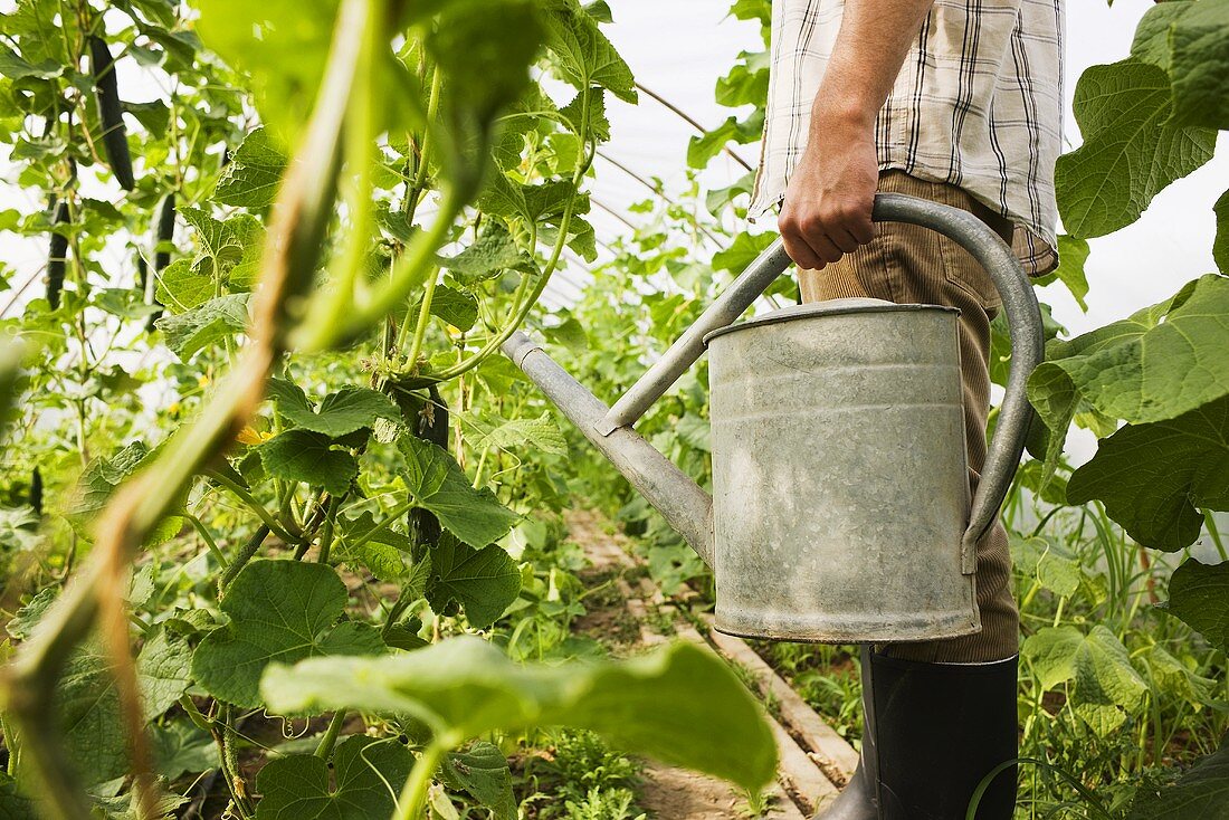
The green stalk seen at (549, 266) is approximately 9 mm in width.
The real-world length of the green leaf seen at (579, 696) comes to approximately 208 mm.
Measured from the camera, the closer of the green leaf seen at (579, 696) and the green stalk seen at (549, 266) is the green leaf.
As the crow flies, the watering can seen at (827, 449) to the green leaf seen at (579, 696) is 533 mm.
